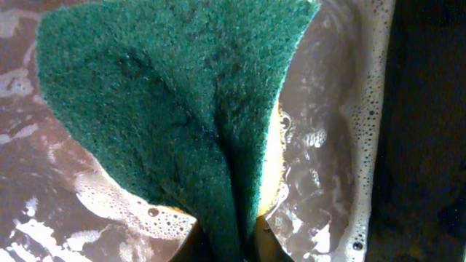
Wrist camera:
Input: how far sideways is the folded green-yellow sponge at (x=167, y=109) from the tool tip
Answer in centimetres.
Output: 2.5 cm to the left
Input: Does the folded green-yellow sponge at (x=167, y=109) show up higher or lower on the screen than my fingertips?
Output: higher
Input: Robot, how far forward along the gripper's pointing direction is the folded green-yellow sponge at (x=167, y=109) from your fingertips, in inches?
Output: 0.6 in
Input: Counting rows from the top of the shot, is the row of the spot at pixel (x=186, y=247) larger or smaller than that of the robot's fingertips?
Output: larger
